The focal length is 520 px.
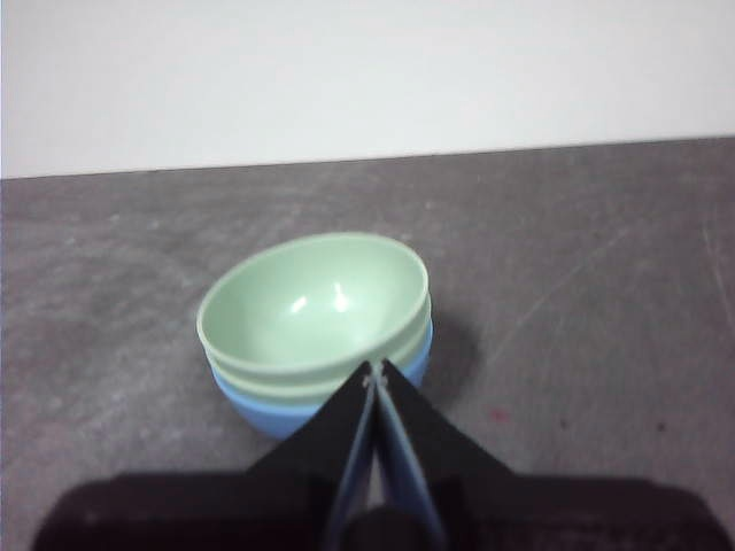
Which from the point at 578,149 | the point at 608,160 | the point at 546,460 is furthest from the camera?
the point at 578,149

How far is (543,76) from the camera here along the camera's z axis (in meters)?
0.692

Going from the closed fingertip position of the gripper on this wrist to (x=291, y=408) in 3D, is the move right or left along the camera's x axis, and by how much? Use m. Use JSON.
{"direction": "left", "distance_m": 0.044}

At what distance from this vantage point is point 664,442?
0.949ft

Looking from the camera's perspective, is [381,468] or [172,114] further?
[172,114]

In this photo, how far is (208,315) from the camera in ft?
0.986

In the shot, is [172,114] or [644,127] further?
[172,114]

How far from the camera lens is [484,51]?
27.15 inches

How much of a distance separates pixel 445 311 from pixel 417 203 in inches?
9.08

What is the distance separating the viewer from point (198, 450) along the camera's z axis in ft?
1.072

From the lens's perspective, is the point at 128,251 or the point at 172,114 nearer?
the point at 128,251

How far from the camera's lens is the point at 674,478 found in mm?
269

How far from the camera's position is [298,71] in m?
0.749

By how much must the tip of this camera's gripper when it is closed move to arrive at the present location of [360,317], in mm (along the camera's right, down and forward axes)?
(-12, 5, 236)

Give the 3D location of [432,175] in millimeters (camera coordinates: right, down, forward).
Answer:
(75, -134, 698)

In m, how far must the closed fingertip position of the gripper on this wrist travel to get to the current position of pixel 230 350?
0.198

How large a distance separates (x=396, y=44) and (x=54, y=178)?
0.638m

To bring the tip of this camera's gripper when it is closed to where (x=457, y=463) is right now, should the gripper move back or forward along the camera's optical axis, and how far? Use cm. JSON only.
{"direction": "back", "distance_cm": 5.1}

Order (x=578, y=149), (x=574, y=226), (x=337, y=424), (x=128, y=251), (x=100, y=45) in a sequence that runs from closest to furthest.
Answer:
(x=337, y=424) < (x=574, y=226) < (x=128, y=251) < (x=578, y=149) < (x=100, y=45)

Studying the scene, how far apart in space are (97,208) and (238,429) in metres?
0.547

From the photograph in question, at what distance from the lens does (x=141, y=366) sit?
0.409m

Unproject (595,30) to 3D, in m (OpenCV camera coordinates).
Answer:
(0.274, -0.306, 0.652)

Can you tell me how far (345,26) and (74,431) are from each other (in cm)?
59.0

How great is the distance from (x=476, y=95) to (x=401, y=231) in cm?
28.0

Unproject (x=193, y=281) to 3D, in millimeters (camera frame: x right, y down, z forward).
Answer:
(-183, 8, 520)

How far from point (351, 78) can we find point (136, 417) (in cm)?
55.2

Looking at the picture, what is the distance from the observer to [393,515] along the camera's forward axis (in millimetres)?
83
